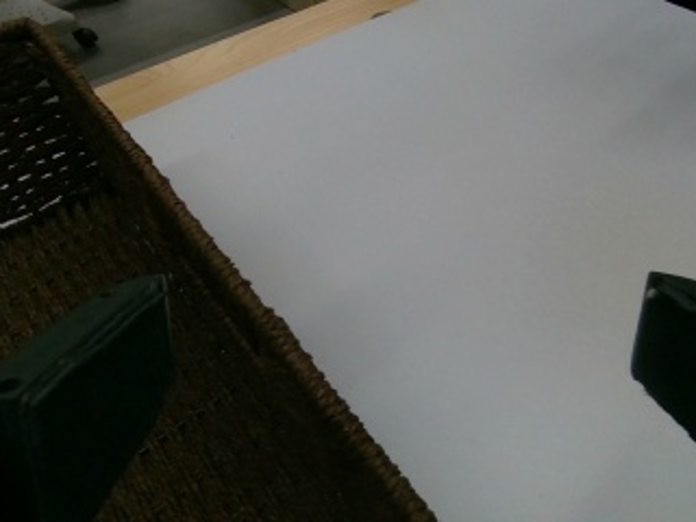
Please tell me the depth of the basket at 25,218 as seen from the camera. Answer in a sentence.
The basket at 25,218 sits about 30.4 cm away.
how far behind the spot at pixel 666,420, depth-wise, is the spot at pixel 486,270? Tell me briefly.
5.7 cm, approximately.
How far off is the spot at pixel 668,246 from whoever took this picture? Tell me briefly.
31.4 cm.
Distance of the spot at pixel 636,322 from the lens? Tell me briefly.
Approximately 27.9 cm.
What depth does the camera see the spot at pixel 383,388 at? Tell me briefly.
Maybe 25.4 cm.
